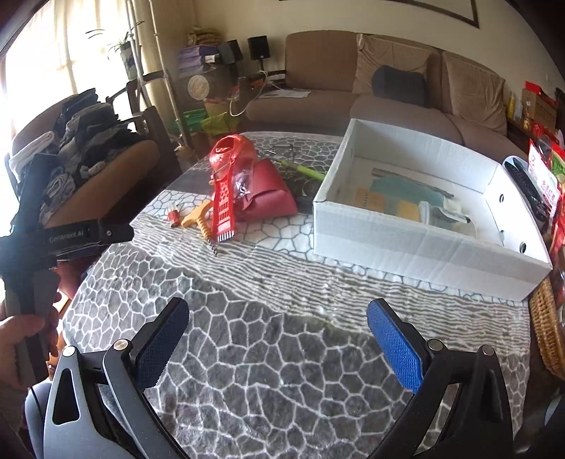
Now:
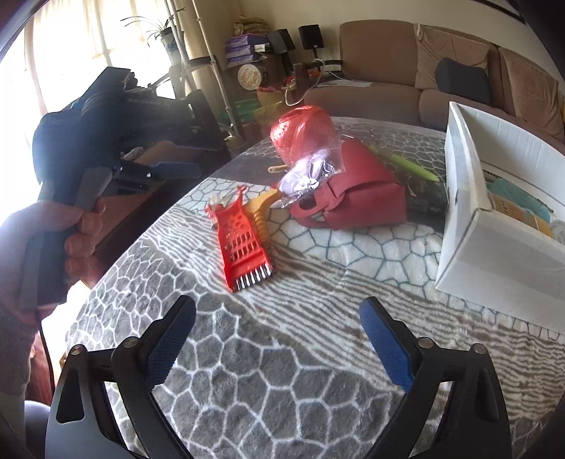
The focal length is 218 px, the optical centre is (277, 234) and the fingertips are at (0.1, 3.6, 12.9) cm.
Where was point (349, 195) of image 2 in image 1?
[255, 199]
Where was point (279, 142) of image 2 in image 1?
[214, 165]
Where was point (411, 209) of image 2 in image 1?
[304, 204]
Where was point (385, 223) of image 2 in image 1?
[283, 215]
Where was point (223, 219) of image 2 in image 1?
[178, 220]
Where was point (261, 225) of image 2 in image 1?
[202, 224]
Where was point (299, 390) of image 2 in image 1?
[228, 314]
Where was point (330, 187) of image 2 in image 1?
[244, 195]
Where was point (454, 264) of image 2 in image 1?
[318, 236]
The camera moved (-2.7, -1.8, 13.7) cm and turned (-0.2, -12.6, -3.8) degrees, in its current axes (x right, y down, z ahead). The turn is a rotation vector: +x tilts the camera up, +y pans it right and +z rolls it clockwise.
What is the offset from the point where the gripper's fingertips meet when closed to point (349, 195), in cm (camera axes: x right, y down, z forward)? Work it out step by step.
Same point in image 1: (255, 199)
Lens distortion: too large to triangulate
Depth by eye ≈ 20.3 cm
Right of the camera ≈ 7.0 cm
Down from the camera ≈ -3.9 cm
Offset = (right, down, depth) − fingertips = (7.0, -3.9, 20.3) − (0.1, 3.6, 12.9) = (6.9, -7.5, 7.4) cm
Between the fingers? no
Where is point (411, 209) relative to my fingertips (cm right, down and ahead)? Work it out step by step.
Same point in image 1: (304, 204)
Lens distortion: too large to triangulate
Depth by eye ≈ 22.3 cm
Right of the camera ≈ 15.9 cm
Down from the camera ≈ -3.0 cm
Offset = (right, down, depth) − fingertips = (15.9, -3.0, 22.3) − (0.1, 3.6, 12.9) = (15.8, -6.6, 9.4) cm
Between the fingers? no
